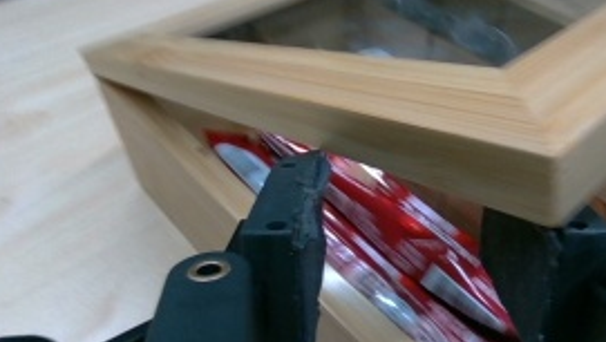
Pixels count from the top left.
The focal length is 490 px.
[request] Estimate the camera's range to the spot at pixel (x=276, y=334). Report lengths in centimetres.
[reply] ~8.1 centimetres
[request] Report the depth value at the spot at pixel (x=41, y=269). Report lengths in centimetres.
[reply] ~25.5 centimetres
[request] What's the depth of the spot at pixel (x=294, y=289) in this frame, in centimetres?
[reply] ~7.9 centimetres
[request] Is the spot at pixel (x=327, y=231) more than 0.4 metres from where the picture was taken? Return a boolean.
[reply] false
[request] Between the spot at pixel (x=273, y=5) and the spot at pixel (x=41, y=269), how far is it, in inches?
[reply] ~7.1 inches
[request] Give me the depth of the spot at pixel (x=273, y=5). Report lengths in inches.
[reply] ~11.0 inches
